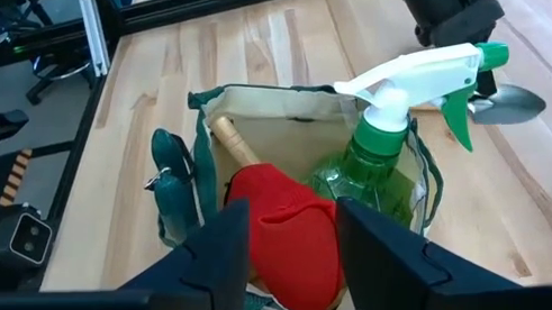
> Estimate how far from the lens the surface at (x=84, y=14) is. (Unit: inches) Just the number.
23.1
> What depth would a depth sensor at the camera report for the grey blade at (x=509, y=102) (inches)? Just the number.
15.8
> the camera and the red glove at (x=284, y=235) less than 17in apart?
yes
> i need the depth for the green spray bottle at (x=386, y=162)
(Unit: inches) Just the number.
9.4
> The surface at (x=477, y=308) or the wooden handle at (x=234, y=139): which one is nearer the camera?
surface at (x=477, y=308)
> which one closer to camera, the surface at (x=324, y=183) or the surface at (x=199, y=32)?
surface at (x=324, y=183)
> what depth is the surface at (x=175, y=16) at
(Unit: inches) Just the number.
25.3
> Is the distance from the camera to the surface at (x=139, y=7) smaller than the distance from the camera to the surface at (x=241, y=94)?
no
